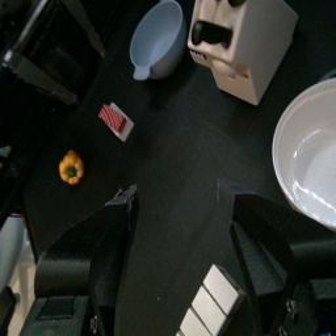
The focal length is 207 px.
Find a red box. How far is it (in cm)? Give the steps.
Pixel: (116, 121)
Opposite edges: (102, 106), (129, 133)
Span in pixels = sqrt((129 - 102)^2 + (133 - 106)^2) = 38 px
Actual span ≈ 7.9 cm
Depth = focal length * actual span / span in pixels = 207 * 7.9 / 38 = 43.0 cm
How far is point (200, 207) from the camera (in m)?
0.30
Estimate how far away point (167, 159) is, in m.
0.36
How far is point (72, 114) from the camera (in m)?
0.60
